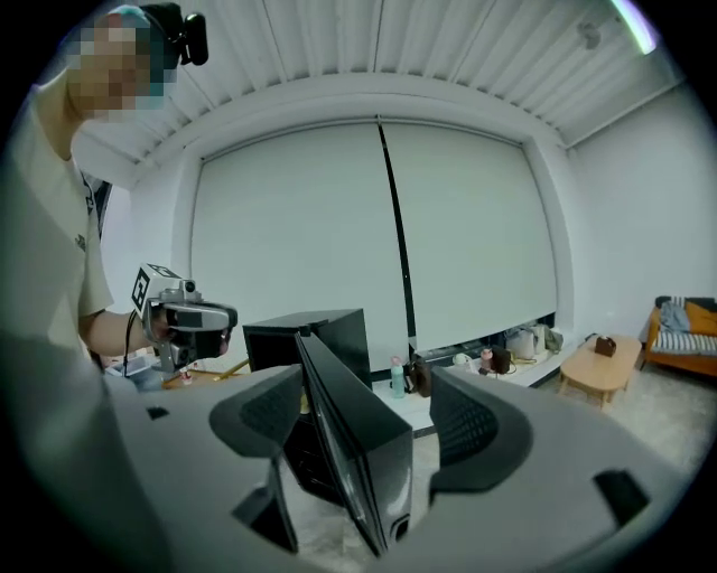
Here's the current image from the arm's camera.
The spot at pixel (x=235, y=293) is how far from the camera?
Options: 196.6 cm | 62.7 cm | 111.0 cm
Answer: 111.0 cm
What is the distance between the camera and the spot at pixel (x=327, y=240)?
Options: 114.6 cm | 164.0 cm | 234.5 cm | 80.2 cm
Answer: 114.6 cm
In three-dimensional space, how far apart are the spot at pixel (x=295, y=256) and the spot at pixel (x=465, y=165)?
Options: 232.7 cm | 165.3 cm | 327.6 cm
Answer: 165.3 cm
